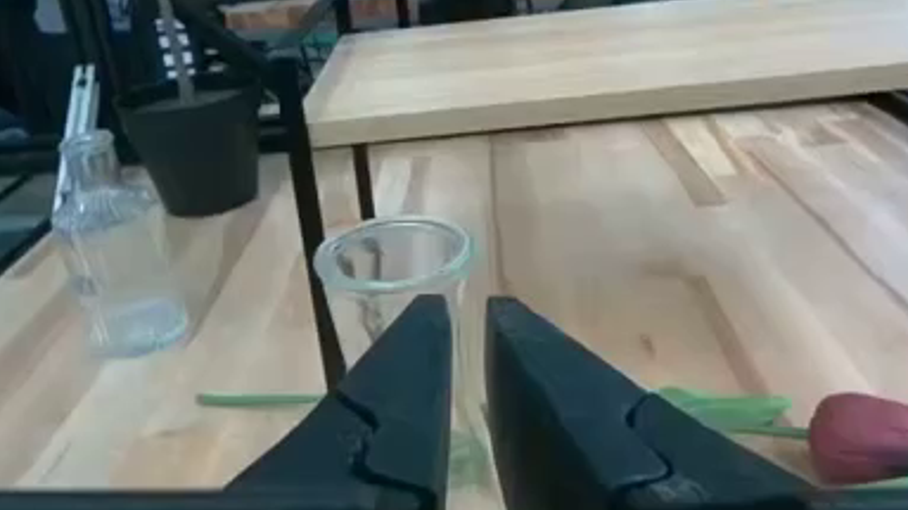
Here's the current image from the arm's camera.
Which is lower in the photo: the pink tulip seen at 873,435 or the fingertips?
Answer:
the pink tulip seen at 873,435
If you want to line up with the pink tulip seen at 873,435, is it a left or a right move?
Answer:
right
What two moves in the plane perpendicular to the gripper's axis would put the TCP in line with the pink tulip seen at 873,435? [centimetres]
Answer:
right: 16.2 / down: 12.5
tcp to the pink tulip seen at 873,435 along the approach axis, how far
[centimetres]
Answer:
14.0
